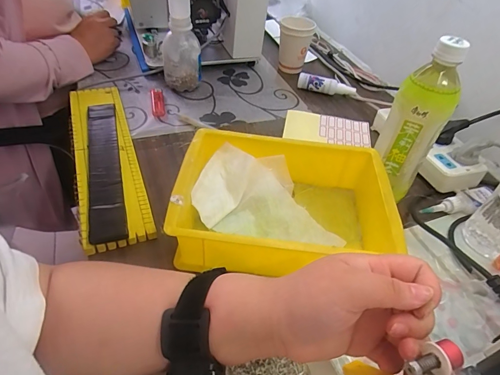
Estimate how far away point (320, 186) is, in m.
0.379
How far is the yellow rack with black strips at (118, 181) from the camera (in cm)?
49.8
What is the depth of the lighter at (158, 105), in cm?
60.7
